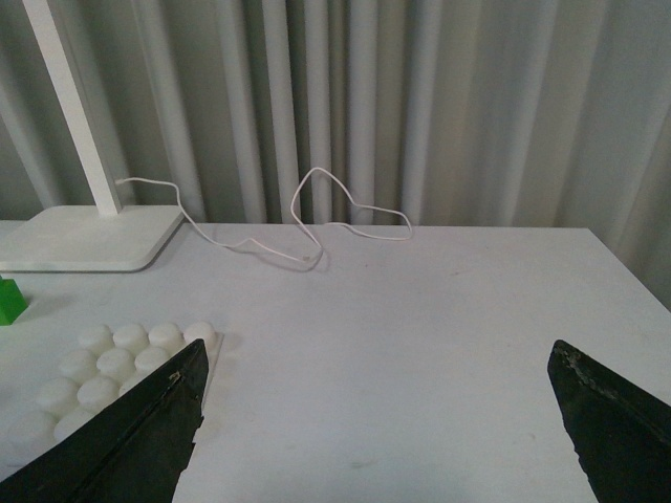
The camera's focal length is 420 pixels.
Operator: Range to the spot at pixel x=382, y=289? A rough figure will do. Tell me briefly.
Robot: It's about 46 centimeters away.
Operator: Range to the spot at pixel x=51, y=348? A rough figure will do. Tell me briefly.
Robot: It's about 39 centimeters away.
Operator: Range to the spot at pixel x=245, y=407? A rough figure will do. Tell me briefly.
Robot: It's about 33 centimeters away.
